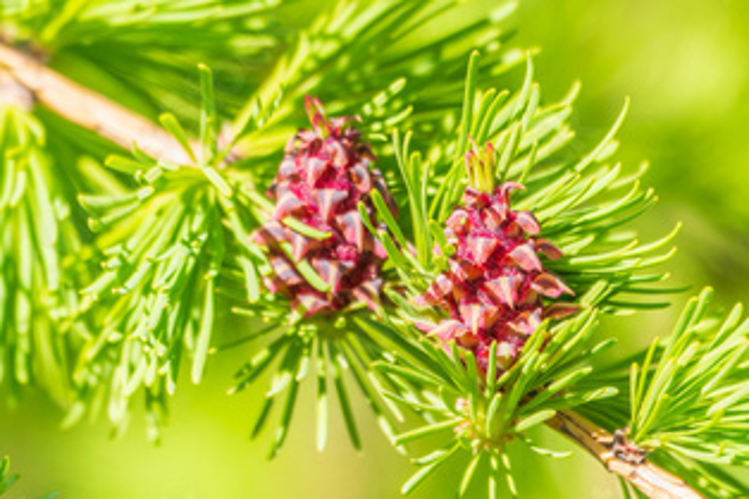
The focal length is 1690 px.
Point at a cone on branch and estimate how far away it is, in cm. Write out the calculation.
Pixel: (492, 270)
Endpoints: (485, 371), (490, 144)
Apparent size = sqrt((490 - 485)^2 + (371 - 144)^2) = 227 px
Actual size ≈ 2.5 cm
Depth = focal length * actual size / apparent size = 1690 * 2.5 / 227 = 18.6 cm
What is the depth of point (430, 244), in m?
0.188
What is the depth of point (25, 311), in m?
0.230
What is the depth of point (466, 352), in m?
0.185
